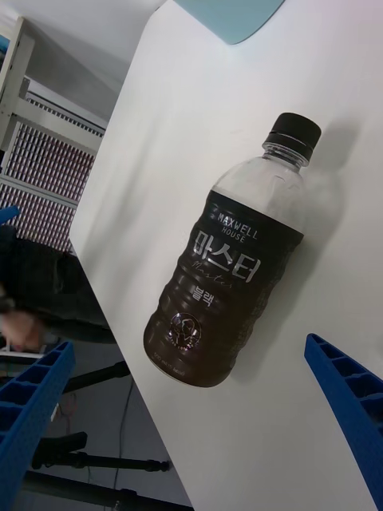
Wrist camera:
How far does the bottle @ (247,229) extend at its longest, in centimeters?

I make the bottle @ (247,229) about 18.2 centimeters.

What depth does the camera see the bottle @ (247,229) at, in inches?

Close to 7.2 inches.

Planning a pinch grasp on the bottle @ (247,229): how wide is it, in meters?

Somewhere near 0.066 meters.

